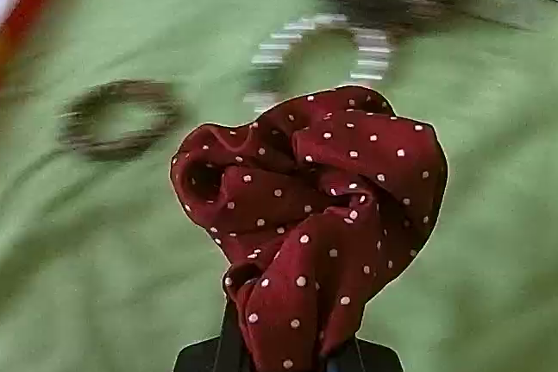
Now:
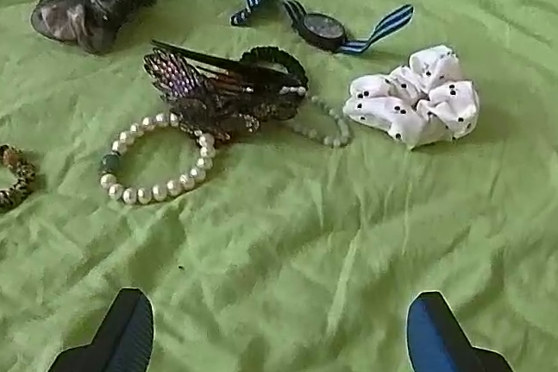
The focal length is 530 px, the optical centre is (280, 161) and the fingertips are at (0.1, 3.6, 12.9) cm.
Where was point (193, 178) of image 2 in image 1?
[369, 82]
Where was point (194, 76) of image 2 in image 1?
out of view
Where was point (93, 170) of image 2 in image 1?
[247, 90]
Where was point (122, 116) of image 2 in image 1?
[273, 25]
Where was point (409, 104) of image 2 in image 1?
out of view
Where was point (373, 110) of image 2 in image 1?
out of view
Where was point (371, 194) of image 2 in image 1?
out of view
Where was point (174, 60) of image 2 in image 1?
out of view
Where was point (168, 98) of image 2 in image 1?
out of view
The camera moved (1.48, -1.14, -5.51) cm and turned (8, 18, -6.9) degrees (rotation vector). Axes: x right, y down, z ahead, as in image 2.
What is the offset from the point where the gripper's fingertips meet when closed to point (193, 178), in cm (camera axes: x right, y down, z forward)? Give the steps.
In image 1: (369, 82)
Lens distortion: small
Corrected for the turn = (369, 82) rotated by (-8, -18, 6.9) degrees = (205, 158)
Parallax in y = 158 - 178 = -20 px
Pixels from centre = 158 - 161 = -3 px
Depth = (focal length * move down - pixels from centre * move ahead) / parallax = (530 * (-1.14) - (-3) * (-5.51)) / (-20) = (-604.2 - 16.53) / (-20) = -620.73 / (-20) = 31.0 cm
Right of the camera = (x - centre x) * depth / focal length = (193 - 280) * 31.0 / 530 = -5.1 cm
Down from the camera = (y - centre y) * depth / focal length = (178 - 161) * 31.0 / 530 = 1.0 cm
Offset = (right, down, depth) - fingertips = (-5.1, 1.0, 31.0) - (0.1, 3.6, 12.9) = (-5.2, -2.6, 18.1) cm
Would closing now pinch that exact spot? no
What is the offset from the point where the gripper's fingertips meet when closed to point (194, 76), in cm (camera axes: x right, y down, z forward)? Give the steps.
In image 1: out of view, so can't triangulate
Depth ~ 31.9 cm
Right of the camera = (x - centre x) * depth / focal length = (194 - 280) * 31.9 / 530 = -5.2 cm
Down from the camera = (y - centre y) * depth / focal length = (76 - 161) * 31.9 / 530 = -5.1 cm
Offset = (right, down, depth) - fingertips = (-5.2, -5.1, 31.9) - (0.1, 3.6, 12.9) = (-5.3, -8.7, 19.0) cm
Would closing now pinch that exact spot? no
